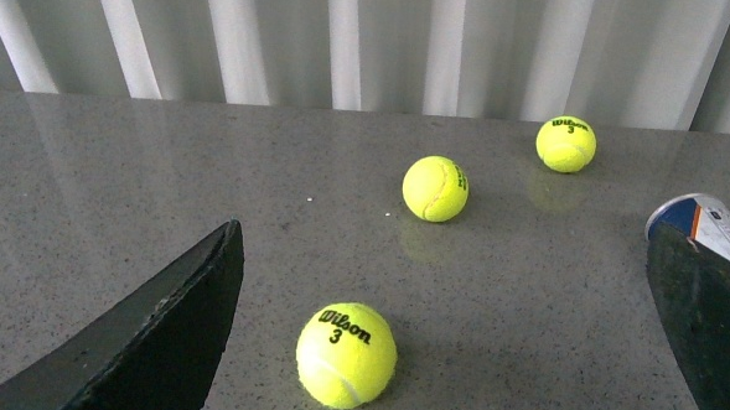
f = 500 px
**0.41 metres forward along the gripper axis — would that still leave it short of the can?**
no

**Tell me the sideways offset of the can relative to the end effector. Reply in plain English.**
The left/right gap between the gripper fingers and the can measures 0.217 metres right.

